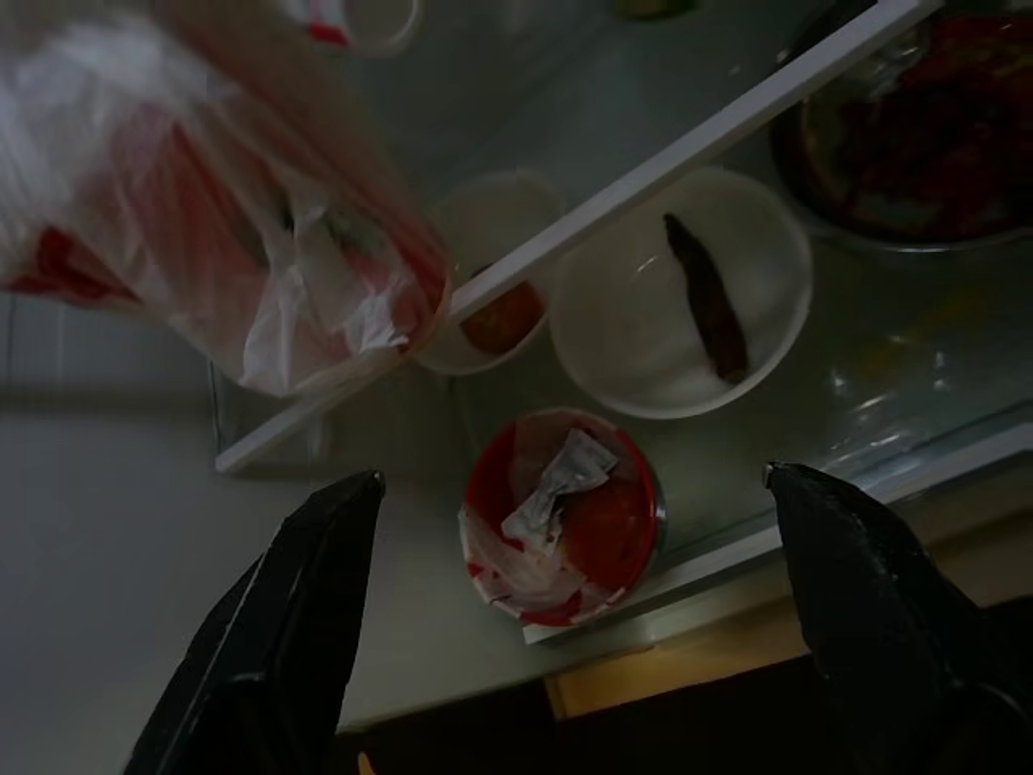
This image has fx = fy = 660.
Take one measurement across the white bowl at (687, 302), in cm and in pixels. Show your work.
True size: about 15.4 cm
Opposite edges: (571, 378), (802, 229)
Size in pixels = sqrt((802 - 571)^2 + (378 - 229)^2) = 275 px
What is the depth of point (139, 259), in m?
0.198
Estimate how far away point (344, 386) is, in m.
0.248
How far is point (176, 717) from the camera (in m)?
0.062
